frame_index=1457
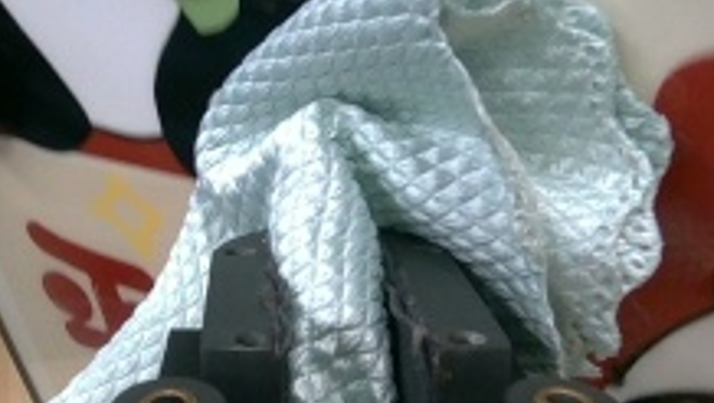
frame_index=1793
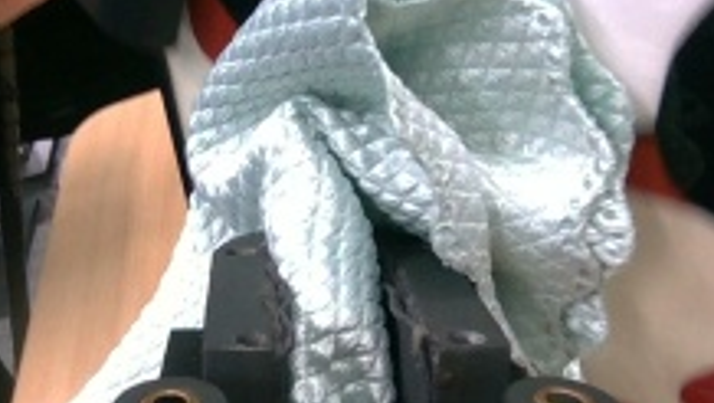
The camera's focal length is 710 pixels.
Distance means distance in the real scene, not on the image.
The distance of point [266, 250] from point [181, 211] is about 24.7 cm.
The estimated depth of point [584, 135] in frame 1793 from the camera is 10.0 cm.
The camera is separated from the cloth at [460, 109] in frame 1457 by 8.3 cm.
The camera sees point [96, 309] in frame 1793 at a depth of 29.8 cm.
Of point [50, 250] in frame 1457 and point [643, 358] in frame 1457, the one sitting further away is point [50, 250] in frame 1457.
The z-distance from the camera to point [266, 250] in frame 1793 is 9.1 cm.
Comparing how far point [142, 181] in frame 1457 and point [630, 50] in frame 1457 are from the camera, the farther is point [142, 181] in frame 1457.
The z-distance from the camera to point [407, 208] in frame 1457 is 9.0 cm.
